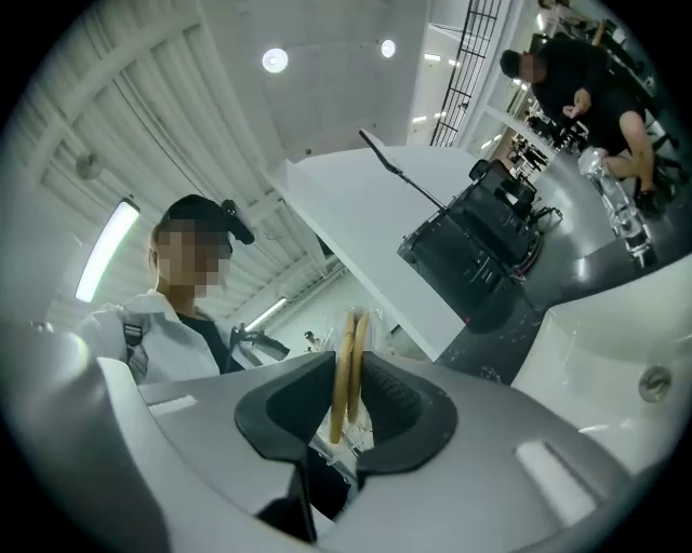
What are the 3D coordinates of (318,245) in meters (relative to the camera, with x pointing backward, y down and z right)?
(-3.048, -0.524, -0.587)

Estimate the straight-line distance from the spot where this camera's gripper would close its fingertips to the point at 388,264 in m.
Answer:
0.878

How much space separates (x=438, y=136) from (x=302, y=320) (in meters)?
8.008

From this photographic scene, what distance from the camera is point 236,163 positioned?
1255 mm

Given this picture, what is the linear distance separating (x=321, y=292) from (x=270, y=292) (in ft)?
5.726

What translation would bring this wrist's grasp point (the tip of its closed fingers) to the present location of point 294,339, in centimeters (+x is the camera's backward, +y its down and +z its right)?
(-409.3, 177.9, -149.9)

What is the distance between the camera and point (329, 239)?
1.049m

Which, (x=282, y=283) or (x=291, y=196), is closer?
(x=291, y=196)

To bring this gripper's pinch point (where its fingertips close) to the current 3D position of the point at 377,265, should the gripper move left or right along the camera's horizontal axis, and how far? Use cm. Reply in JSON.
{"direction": "right", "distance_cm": 17.3}

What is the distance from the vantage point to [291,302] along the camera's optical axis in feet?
14.870

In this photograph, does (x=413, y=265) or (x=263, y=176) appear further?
(x=263, y=176)

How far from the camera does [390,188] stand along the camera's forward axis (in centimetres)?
221.3

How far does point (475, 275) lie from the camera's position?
3.370ft

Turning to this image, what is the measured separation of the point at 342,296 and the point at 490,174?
4230 mm

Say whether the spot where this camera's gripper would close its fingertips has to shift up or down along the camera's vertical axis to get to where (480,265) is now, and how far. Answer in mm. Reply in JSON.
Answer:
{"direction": "up", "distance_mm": 114}

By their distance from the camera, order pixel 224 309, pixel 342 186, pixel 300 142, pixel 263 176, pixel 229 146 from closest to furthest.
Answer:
1. pixel 229 146
2. pixel 263 176
3. pixel 342 186
4. pixel 224 309
5. pixel 300 142

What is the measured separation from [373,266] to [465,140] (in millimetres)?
6525

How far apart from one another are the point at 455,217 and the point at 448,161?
8.830ft

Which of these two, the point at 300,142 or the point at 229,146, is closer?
the point at 229,146

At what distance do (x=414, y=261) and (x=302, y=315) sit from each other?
3978 millimetres

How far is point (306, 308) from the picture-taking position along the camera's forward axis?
15.052 ft

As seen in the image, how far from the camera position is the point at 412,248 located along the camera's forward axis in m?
1.215

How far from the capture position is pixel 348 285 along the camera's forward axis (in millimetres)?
4827

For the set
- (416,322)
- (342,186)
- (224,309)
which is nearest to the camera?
(416,322)

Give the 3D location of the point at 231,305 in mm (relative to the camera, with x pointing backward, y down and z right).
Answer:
(-2893, 651, -2395)

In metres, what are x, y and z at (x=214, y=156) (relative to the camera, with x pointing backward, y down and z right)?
(-1.046, -1.073, -1.230)

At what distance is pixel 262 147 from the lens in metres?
1.124
